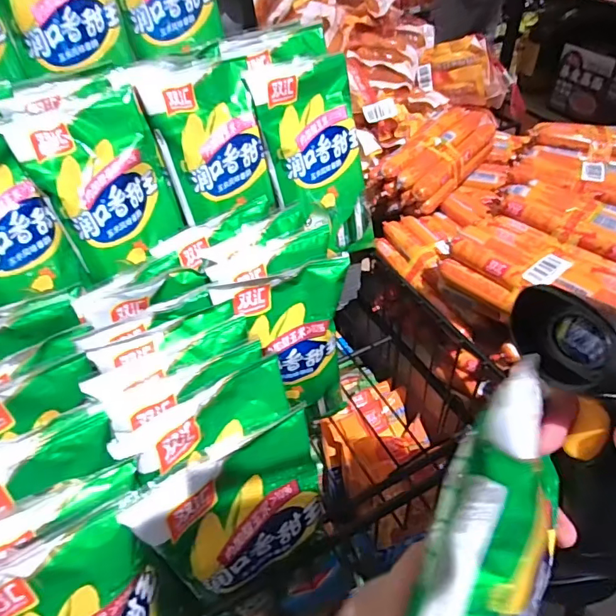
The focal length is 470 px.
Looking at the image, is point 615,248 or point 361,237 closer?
point 615,248

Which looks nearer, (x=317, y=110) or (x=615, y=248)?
(x=615, y=248)

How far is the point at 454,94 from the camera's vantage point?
727mm

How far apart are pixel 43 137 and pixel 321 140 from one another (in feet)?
0.787

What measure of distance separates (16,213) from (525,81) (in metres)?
2.207

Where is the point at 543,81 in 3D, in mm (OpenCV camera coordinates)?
(980, -941, 1944)

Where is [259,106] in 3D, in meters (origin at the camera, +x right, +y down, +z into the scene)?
(-0.045, -0.186, 0.430)

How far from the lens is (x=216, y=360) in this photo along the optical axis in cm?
30.7

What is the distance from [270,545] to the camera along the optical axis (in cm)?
30.0

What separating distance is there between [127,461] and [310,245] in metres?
0.217

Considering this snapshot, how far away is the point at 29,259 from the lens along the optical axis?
38.5cm

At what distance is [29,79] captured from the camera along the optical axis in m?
0.406

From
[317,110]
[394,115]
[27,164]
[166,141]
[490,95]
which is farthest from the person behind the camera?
[490,95]

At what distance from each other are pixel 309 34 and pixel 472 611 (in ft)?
1.536

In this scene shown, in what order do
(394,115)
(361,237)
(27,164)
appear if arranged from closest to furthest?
(27,164), (361,237), (394,115)

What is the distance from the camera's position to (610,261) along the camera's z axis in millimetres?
404

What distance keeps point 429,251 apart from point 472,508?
1.163ft

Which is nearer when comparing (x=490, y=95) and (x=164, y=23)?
(x=164, y=23)

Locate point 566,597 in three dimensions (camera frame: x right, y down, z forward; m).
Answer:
(0.141, 0.158, 0.256)

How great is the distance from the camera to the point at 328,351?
402mm

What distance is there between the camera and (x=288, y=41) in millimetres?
447

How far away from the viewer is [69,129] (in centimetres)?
37.6

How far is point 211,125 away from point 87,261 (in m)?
0.163
